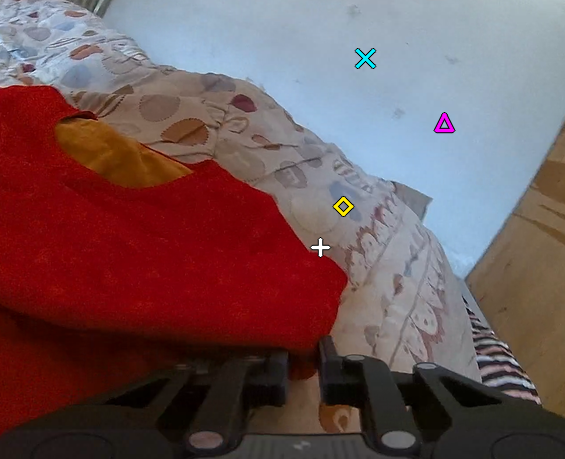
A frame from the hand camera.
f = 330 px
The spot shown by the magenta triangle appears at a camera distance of 1.15 m.
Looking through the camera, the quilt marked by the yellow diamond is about 0.43 m away.
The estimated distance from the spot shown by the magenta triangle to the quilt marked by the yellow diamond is 1.00 m.
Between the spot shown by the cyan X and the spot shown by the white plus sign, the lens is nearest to the spot shown by the white plus sign.
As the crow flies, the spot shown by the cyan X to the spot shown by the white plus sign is 1.14 m.
